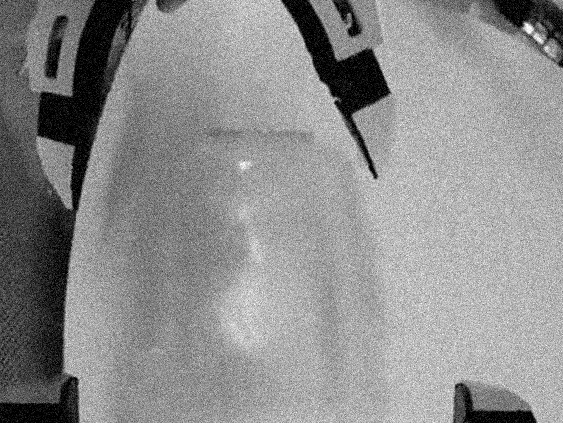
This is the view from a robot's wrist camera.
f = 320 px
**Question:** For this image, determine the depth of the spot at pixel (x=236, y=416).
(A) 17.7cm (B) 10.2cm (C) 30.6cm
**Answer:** A

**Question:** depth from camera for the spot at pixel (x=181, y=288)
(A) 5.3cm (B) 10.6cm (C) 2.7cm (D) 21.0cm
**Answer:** D

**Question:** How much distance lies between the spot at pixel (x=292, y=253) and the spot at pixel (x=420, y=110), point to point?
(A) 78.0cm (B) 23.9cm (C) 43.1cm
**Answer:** B

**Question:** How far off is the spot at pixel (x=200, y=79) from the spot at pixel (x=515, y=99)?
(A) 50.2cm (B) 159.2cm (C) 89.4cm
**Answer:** A

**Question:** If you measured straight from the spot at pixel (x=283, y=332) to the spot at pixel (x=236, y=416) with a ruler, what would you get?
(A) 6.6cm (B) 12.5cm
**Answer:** A

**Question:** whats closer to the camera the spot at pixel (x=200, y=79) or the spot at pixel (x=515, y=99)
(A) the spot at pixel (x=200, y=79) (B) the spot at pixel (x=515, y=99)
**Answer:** A

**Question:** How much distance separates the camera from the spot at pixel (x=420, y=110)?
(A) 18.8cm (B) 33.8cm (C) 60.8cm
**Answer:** B

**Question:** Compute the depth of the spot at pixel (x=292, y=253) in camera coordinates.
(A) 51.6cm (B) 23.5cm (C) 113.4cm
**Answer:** B

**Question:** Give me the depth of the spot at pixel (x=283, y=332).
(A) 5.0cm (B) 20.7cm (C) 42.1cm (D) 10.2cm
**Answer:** B

